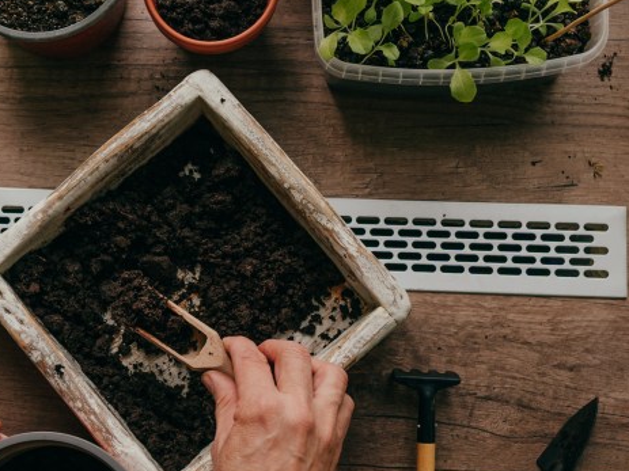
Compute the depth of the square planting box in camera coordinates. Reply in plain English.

Roughly 0.722 m.

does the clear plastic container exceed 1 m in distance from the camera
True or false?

false

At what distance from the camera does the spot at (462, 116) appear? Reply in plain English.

Roughly 0.776 m from the viewpoint.

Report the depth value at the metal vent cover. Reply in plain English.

The metal vent cover sits about 0.767 m away.

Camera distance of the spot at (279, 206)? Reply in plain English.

It's 0.729 m away.

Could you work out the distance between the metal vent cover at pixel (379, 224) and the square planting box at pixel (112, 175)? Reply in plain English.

That's roughly 0.184 m.

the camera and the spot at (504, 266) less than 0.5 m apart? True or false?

false

